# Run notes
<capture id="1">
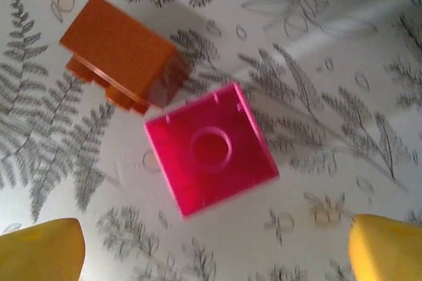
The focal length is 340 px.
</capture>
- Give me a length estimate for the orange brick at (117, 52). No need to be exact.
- Approximately 4 centimetres
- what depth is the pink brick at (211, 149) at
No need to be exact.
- Approximately 10 centimetres
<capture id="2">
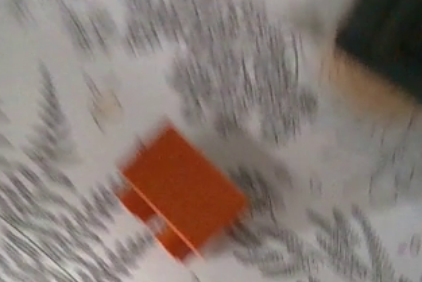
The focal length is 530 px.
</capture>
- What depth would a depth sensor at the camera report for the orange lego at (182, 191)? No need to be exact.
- Approximately 14 centimetres
